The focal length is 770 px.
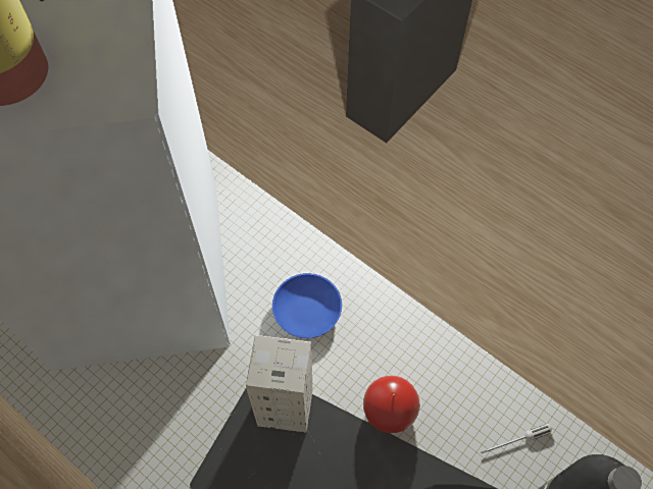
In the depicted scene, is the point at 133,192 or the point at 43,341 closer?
the point at 133,192

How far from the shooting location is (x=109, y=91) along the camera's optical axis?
2.265ft

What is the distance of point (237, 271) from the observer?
1259 mm

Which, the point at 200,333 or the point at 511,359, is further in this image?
the point at 511,359

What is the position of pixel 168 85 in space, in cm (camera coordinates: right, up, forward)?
(-16.2, 16.4, 78.9)

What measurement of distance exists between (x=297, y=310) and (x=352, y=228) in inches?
43.74

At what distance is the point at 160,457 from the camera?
112.1 cm

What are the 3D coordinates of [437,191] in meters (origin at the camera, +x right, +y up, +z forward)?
(0.342, 0.166, 2.379)

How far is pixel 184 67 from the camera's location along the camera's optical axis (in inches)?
39.12

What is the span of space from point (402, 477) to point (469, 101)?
1.684m

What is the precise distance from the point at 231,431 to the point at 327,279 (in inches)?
10.82

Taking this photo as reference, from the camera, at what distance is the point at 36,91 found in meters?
0.690

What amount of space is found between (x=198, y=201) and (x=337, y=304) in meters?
0.343

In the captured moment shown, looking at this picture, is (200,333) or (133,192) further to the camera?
(200,333)

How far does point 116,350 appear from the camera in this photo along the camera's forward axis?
114.8 centimetres

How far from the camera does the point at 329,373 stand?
46.47 inches

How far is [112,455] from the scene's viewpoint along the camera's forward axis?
3.680 feet

